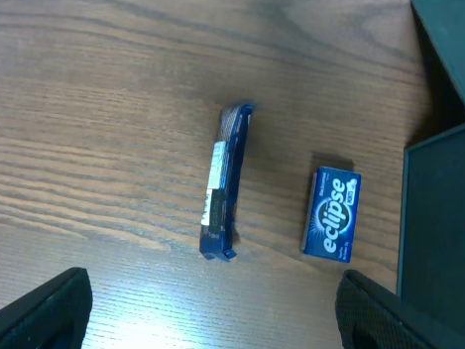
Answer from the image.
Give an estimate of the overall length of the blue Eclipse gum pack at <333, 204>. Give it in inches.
2.9
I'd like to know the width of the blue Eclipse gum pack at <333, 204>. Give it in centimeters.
4.1
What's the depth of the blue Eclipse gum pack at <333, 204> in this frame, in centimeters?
27.2
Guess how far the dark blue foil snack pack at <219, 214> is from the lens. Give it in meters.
0.265
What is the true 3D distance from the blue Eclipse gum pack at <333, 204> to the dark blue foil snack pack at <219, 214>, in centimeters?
9.7
